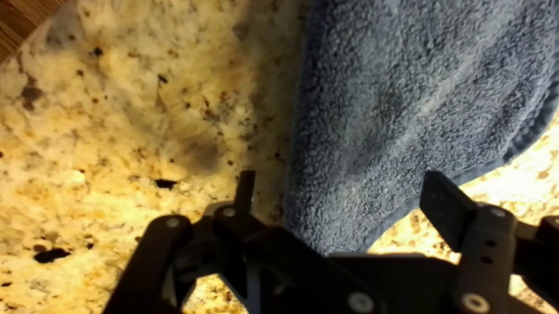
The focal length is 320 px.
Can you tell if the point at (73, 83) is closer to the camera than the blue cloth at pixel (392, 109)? Yes.
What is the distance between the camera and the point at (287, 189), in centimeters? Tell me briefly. Seen from the camera, the point at (287, 189) lies at a depth of 17.8cm.
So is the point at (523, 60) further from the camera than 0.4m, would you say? No.
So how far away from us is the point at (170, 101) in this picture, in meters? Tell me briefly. Along the camera's viewing axis, the point at (170, 101) is 0.146m out.
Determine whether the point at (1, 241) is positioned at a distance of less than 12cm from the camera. No.
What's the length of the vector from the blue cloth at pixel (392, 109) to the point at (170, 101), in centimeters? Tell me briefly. The distance from the blue cloth at pixel (392, 109) to the point at (170, 101) is 10.6cm.
